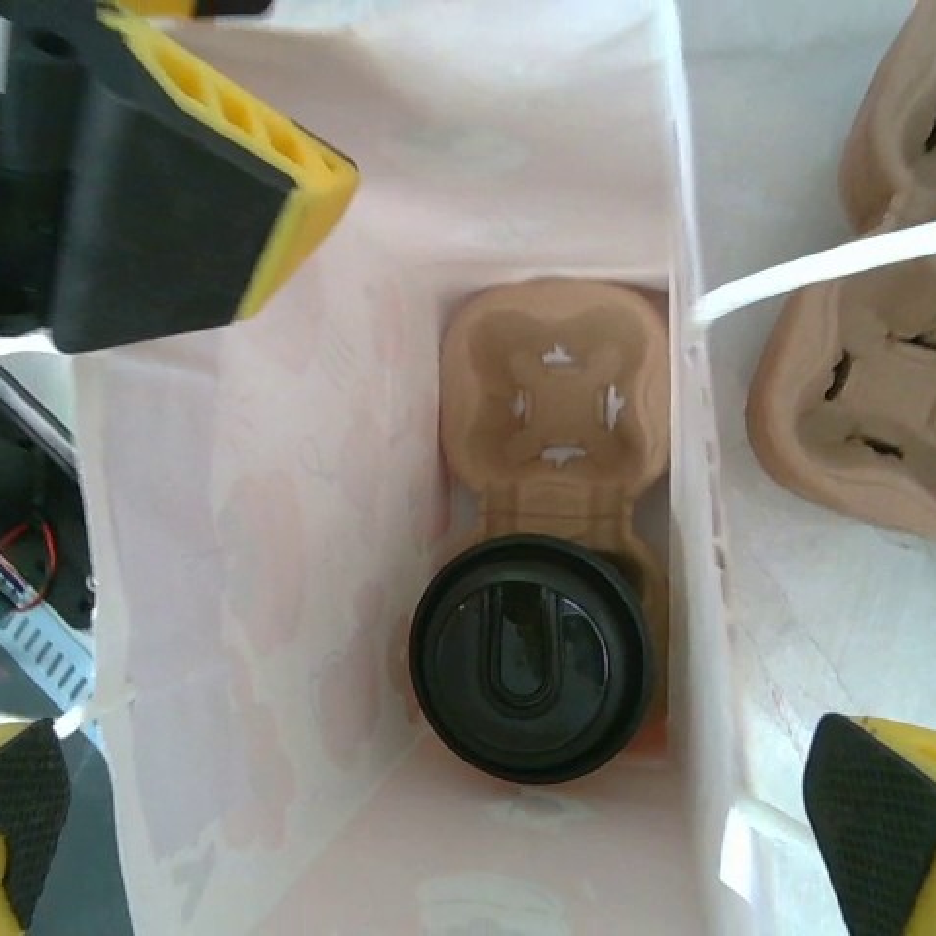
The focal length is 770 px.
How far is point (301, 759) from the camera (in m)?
0.23
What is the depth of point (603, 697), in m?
0.26
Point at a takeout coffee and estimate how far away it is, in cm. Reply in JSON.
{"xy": [529, 658], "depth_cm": 26.8}
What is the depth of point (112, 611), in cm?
16.5
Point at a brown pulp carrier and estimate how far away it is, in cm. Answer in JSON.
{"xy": [556, 381], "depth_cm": 36.7}
